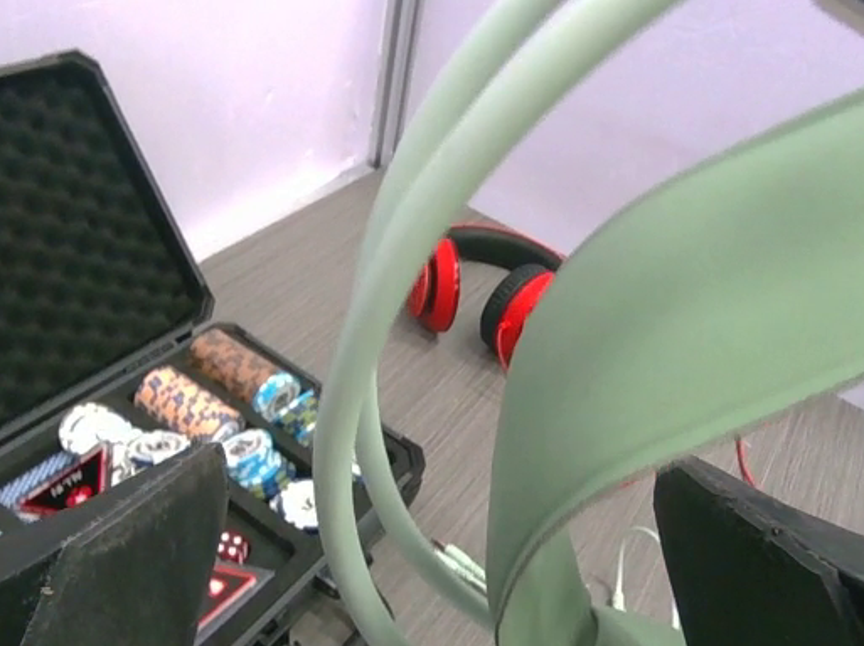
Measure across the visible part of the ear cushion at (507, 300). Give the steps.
Real size ≈ 8.2 cm
Edges: (481, 339), (533, 264)
Apparent size = √((533 - 481)² + (339 - 264)²) = 91 px
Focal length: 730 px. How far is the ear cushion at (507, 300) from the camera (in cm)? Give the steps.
Distance from the camera = focal length × real size / apparent size = 730 × 8.2 / 91 = 65.8 cm
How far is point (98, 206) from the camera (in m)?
0.529
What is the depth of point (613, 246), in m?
0.102
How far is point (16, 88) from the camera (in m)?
0.476
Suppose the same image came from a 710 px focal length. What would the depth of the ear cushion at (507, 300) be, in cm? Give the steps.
Distance from the camera = focal length × real size / apparent size = 710 × 8.2 / 91 = 64.0 cm
